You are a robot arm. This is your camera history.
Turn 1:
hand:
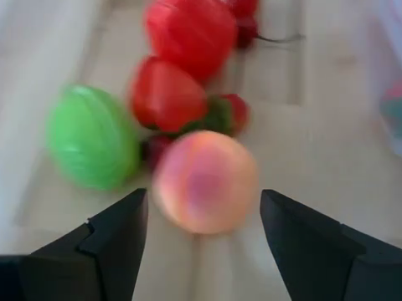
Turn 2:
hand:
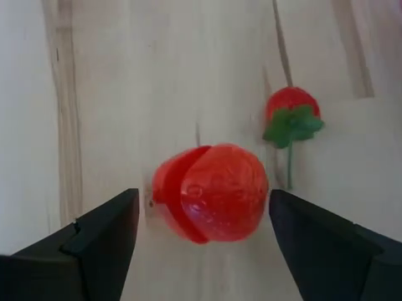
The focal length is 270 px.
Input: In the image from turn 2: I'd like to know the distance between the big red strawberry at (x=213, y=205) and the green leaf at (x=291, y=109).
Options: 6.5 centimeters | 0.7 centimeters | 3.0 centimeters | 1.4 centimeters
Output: 6.5 centimeters
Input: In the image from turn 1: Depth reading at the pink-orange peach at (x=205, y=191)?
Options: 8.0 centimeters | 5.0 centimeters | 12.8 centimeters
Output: 12.8 centimeters
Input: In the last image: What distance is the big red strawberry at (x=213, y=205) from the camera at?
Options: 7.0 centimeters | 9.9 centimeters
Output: 9.9 centimeters
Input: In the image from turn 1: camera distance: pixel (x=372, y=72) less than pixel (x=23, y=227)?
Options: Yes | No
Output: No
